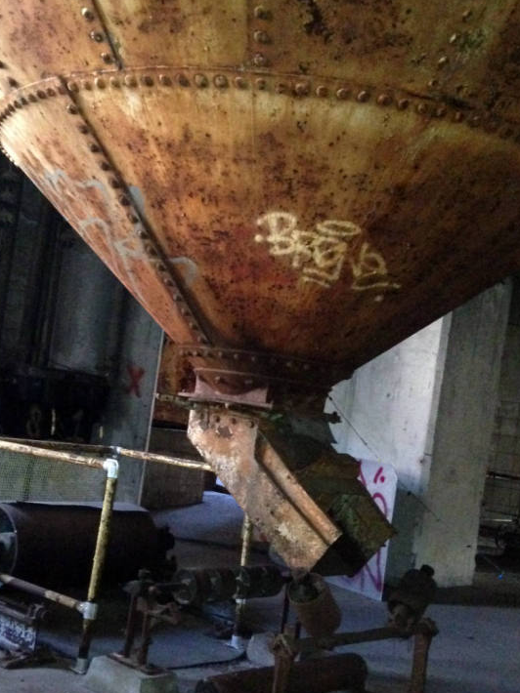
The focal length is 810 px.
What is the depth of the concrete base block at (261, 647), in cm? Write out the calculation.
Edge pixels: (260, 633), (260, 666)
Actual span: about 23.6 cm
Apparent span = 666 - 633 = 33 px
Distance from the camera = focal length * actual span / apparent span = 810 * 23.6 / 33 = 579.3 cm
